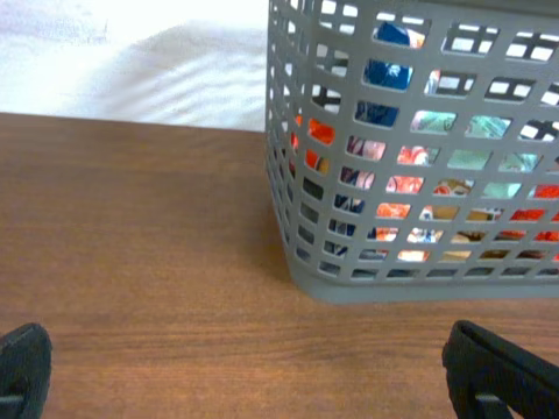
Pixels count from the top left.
farther from viewpoint the point at <287, 199> vs the point at <150, 27> - The point at <150, 27>
estimated depth of the point at <90, 213> - 39.9 cm
depth reading for the point at <61, 112> - 57.6 cm
d(the point at <287, 199>, the point at <61, 112>) - 45.4 cm
shallower of the point at <242, 119> and the point at <176, 197> - The point at <176, 197>
the point at <7, 208> camera range - 38.6 cm
